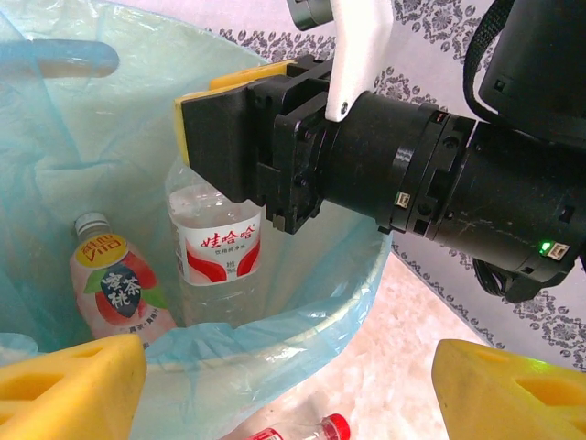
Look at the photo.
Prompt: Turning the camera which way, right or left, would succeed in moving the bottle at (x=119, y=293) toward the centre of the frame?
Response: left

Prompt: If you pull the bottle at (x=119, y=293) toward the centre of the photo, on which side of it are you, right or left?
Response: right

